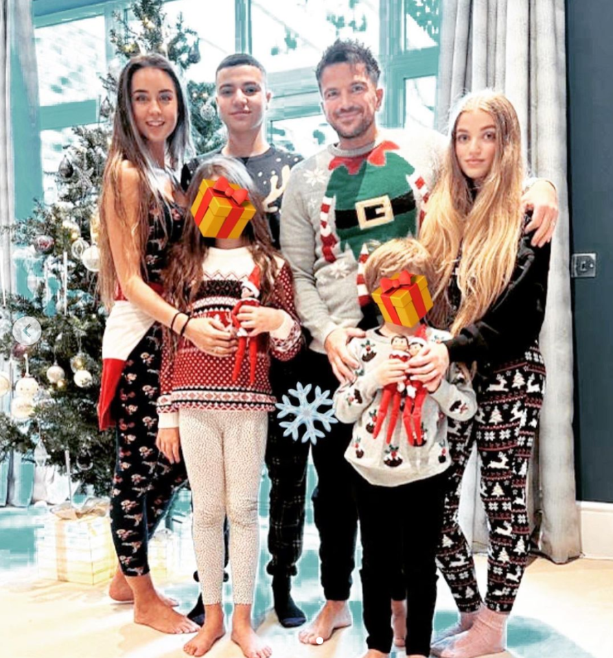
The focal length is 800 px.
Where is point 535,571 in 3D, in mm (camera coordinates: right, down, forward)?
(808, 857, 2818)

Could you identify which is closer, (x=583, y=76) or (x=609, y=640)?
(x=609, y=640)

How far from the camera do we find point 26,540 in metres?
3.23

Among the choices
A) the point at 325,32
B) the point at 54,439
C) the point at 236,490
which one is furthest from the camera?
the point at 325,32

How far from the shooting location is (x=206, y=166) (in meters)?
2.06

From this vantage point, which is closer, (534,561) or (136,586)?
(136,586)

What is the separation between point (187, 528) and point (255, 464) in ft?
3.12

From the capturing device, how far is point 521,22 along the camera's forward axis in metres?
2.85

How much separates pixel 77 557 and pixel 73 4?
2.96 meters

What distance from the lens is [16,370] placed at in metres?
3.07

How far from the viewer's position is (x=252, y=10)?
4.02 m

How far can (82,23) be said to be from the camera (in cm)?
430

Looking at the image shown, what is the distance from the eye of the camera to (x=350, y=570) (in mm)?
2186

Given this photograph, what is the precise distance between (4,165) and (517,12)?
2416mm

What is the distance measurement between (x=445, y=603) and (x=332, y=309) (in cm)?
104

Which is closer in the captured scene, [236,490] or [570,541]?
[236,490]

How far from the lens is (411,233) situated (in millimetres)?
2020

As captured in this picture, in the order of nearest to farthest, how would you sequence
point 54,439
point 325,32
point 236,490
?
point 236,490, point 54,439, point 325,32

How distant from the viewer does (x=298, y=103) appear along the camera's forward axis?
12.8 feet

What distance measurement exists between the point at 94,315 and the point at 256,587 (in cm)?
107

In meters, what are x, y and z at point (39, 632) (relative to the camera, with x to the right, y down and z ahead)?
(-0.76, 0.87, 2.28)

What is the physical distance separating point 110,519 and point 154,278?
83cm

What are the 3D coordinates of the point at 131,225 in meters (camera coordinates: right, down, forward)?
(-0.46, -0.28, 2.12)
